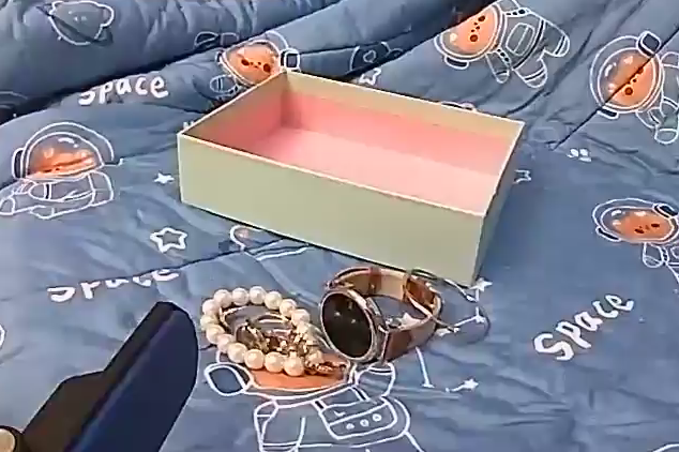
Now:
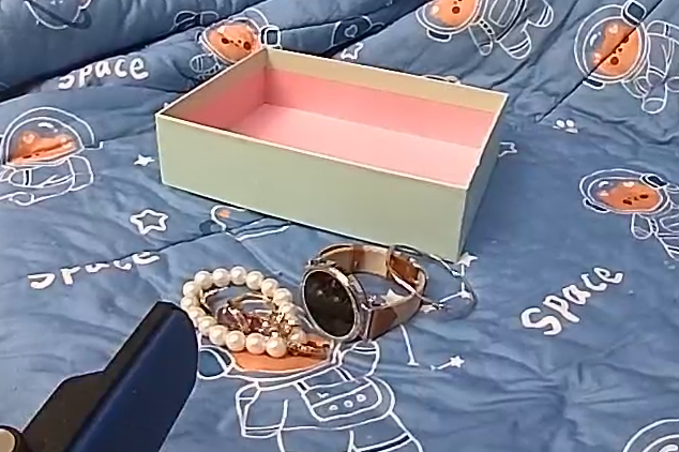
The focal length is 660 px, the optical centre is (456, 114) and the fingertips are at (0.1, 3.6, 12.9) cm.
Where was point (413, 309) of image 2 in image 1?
[428, 332]
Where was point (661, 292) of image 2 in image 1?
[671, 320]
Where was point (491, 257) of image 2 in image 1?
[505, 283]
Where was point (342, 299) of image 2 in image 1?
[359, 321]
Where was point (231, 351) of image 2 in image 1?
[250, 369]
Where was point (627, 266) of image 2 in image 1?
[637, 294]
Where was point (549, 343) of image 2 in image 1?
[561, 368]
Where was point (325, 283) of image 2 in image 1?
[342, 305]
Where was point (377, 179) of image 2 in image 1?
[394, 203]
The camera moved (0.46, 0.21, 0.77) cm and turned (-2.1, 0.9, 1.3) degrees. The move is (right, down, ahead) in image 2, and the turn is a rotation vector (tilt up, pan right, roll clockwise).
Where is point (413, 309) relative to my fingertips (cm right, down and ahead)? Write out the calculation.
Match in image 1: (428, 332)
Lens distortion: small
With the camera's turn undone = (428, 332) rotated by (2.1, -0.9, -1.3) degrees = (423, 306)
Shift in x = 423 - 413 = 10 px
Pixels from centre = 423 - 456 = -33 px
Depth = (focal length × move right - pixels from centre × move ahead) / shift = (660 × 0.46 - (-33) × 0.77) / 10 = (303.6 - (-25.41)) / 10 = 329.01 / 10 = 32.9 cm
Right of the camera ≈ -2.3 cm
Down from the camera ≈ 10.0 cm
Offset = (right, down, depth) - fingertips = (-2.3, 10.0, 32.9) - (0.1, 3.6, 12.9) = (-2.4, 6.4, 20.0) cm
Would the fingertips close on that exact spot? no
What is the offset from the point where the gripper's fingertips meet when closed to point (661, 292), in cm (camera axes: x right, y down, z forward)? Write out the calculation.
Match in image 1: (671, 320)
Lens distortion: too large to triangulate
Estimated depth ≈ 35.1 cm
Right of the camera ≈ 11.6 cm
Down from the camera ≈ 10.1 cm
Offset = (right, down, depth) - fingertips = (11.6, 10.1, 35.1) - (0.1, 3.6, 12.9) = (11.5, 6.5, 22.2) cm
Would the fingertips close on that exact spot? no
